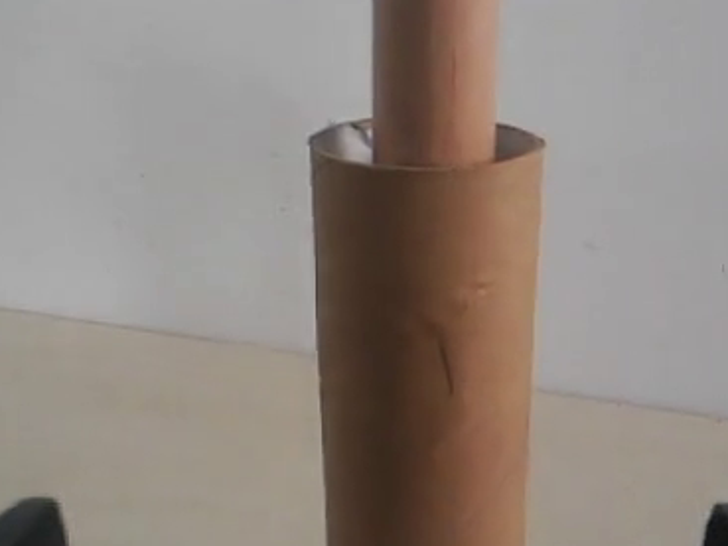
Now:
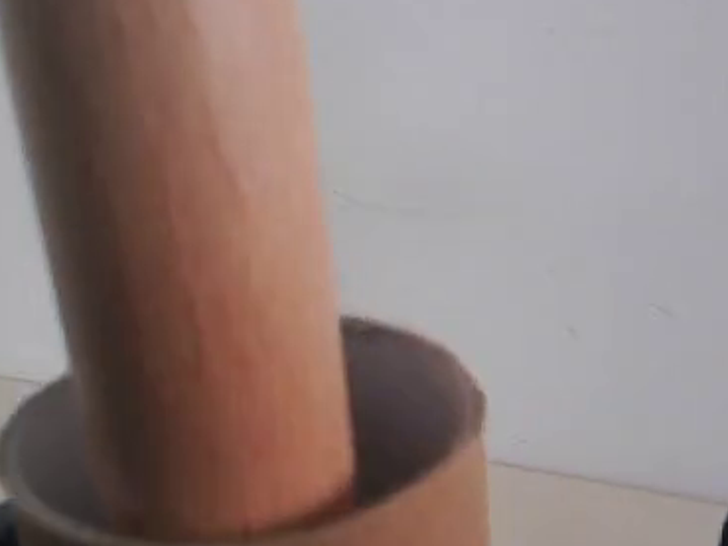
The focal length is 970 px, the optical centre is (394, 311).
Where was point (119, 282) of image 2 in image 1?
[425, 52]
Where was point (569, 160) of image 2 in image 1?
[519, 120]
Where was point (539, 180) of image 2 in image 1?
hidden
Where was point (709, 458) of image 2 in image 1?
[621, 368]
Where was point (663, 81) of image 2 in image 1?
[597, 59]
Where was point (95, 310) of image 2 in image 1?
[409, 67]
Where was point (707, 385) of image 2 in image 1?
[622, 307]
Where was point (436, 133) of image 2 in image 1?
hidden
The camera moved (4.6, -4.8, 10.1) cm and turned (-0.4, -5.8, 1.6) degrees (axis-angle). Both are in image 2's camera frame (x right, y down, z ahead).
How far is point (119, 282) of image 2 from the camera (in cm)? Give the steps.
Same point in image 1: (425, 52)
Lens distortion: small
Corrected for the turn = (425, 52) rotated by (0.4, 5.8, -1.6) degrees = (517, 40)
Shift in x = 517 − 119 = 398 px
Pixels from centre = 517 − 394 = 123 px
Depth = (focal length × move right − pixels from centre × move ahead) ÷ shift = (970 × 4.6 − 123 × 10.1) ÷ 398 = (4462 − 1242.3) ÷ 398 = 3219.7 ÷ 398 = 8.1 cm
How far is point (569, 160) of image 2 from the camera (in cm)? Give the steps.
Same point in image 1: (519, 120)
Lens distortion: small
Corrected for the turn = (519, 120) rotated by (0.4, 5.8, -1.6) degrees = (615, 105)
Shift in y = 105 − 160 = -55 px
Pixels from centre = 105 − 311 = -206 px
Depth = (focal length × move down − pixels from centre × move ahead) ÷ shift = (970 × (-4.8) − (-206) × 10.1) ÷ (-55) = (-4656 − (-2080.6)) ÷ (-55) = -2575.4 ÷ (-55) = 46.8 cm
